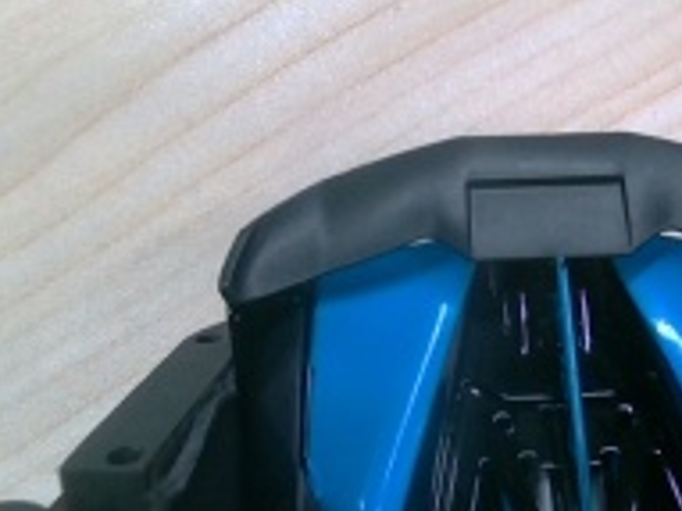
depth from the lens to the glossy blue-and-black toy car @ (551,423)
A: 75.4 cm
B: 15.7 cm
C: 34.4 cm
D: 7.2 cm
D
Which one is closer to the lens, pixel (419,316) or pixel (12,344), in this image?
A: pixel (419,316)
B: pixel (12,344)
A
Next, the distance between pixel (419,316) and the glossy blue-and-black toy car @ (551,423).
1.7 cm.
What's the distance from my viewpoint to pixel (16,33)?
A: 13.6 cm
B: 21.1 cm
A
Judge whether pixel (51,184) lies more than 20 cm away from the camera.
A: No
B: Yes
A
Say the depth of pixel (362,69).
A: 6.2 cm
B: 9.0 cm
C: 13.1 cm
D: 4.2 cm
C
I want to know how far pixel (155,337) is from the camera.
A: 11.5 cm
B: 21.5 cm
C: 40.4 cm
A
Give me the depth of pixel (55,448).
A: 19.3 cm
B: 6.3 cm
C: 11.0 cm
C
